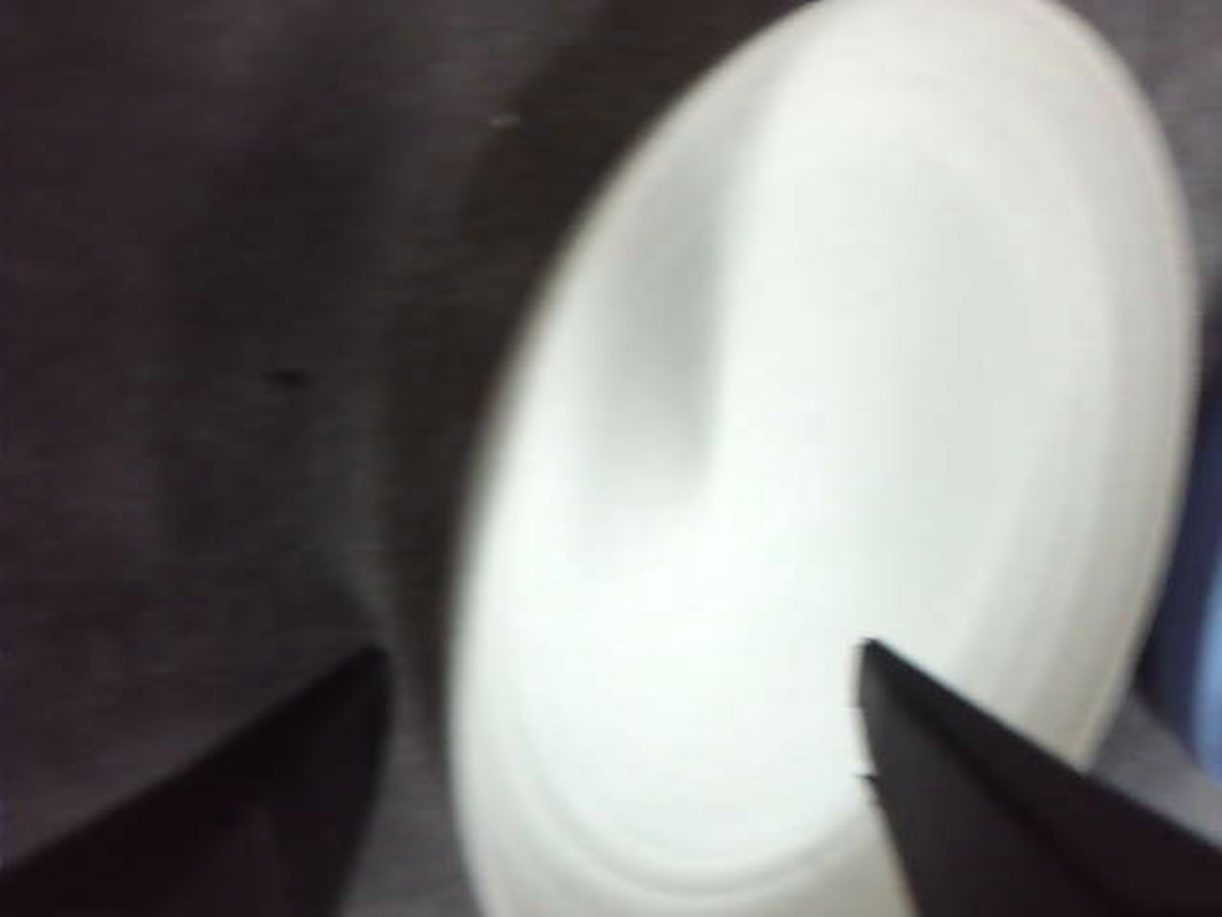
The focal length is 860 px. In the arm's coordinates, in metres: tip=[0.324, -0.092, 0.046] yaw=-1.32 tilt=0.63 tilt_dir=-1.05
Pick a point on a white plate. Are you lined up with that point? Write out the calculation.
White plate: at (860, 423)
Going straight down, the gripper lands at: (546, 616)
Offset right in the picture ≈ 0.076 m
Offset up in the picture ≈ 0.025 m
Picture right, in the arm's axes = (cos(yaw), sin(yaw)) = (cos(-1.32), sin(-1.32)) = (0.248, -0.969)
Picture up, in the arm's axes = (-sin(yaw), cos(yaw)) = (0.969, 0.248)
Move = offset right × picture right + offset up × picture up = 0.076 × (0.248, -0.969) + 0.025 × (0.969, 0.248) = (0.043, -0.067) m
Target = tip + move = (0.324, -0.092) + (0.043, -0.067) = (0.367, -0.159) m
Distance to move = √(0.043² + (-0.067)²) = 0.080 m
Lined up (within 0.02 m)? 0.080 ≥ 0.02, so no
